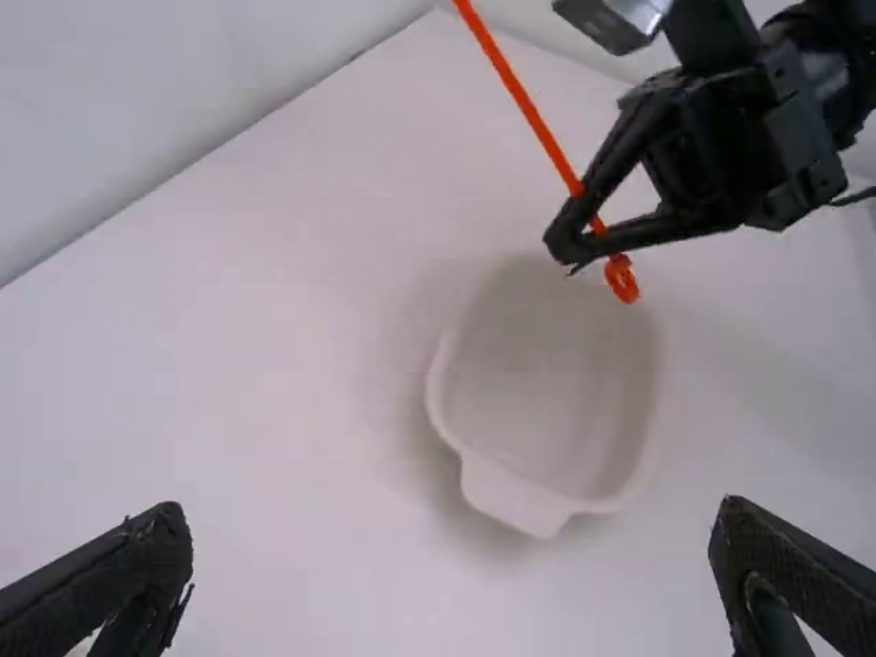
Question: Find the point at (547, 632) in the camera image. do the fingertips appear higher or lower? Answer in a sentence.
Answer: The fingertips are higher in the camera image.

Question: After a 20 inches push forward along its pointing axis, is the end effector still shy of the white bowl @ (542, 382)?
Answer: No

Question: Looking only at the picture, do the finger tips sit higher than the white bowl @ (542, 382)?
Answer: No.

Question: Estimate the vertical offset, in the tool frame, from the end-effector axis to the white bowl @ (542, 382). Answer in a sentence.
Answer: It's 5.0 inches down.

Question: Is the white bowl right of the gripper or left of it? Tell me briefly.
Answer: right

